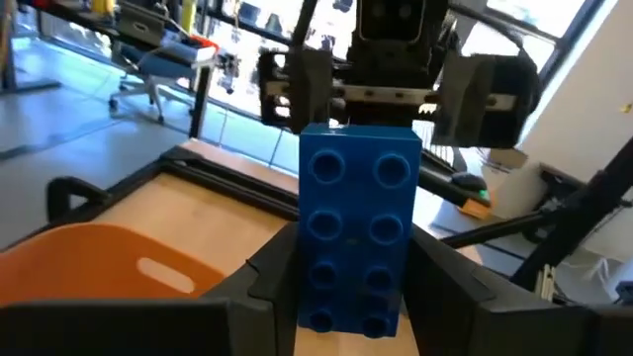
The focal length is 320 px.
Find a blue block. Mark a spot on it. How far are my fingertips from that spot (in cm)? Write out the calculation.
Where the fingertips would meet: at (349, 237), depth ≈ 11.0 cm
Blue block: at (359, 159), depth ≈ 8.3 cm
Ahead = object depth − fingertip depth = 8.3 − 11.0 = -2.7 cm
Right of the fingertips ≈ 0.0 cm
Down from the fingertips ≈ -2.5 cm
Distance = √(ahead² + right² + down²) = √((-2.7)² + 0.0² + (-2.5)²) = 3.7 cm
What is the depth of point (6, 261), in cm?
24.5
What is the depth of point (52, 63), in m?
3.016
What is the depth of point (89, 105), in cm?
260.4
